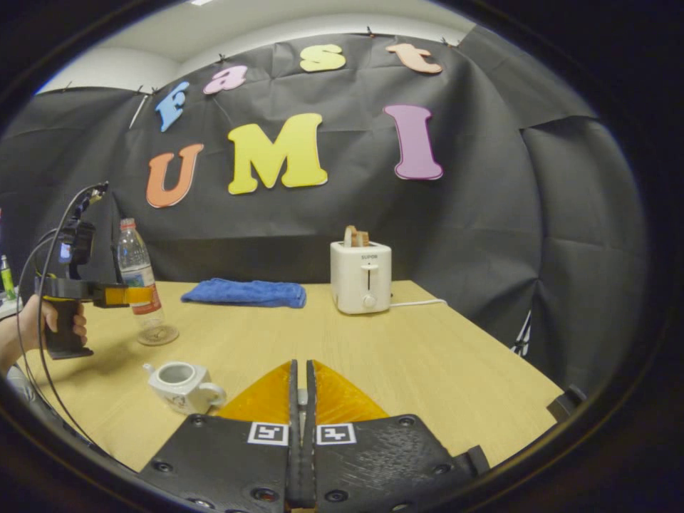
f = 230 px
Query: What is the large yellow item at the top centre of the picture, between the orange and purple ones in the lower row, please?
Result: A letter M.
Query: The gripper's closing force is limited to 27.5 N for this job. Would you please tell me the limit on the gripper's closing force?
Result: The gripper's closing force is limited to 27.5 N.
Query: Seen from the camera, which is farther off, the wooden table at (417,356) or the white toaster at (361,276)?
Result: the white toaster
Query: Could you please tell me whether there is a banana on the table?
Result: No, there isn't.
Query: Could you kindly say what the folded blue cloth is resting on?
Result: The wooden table.
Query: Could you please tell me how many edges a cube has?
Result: A cube has twelve edges.
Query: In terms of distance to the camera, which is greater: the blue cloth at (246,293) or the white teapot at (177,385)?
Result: the blue cloth
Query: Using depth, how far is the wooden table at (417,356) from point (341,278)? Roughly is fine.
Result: 0.26 meters
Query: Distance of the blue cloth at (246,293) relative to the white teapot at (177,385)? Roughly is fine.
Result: 0.45 meters
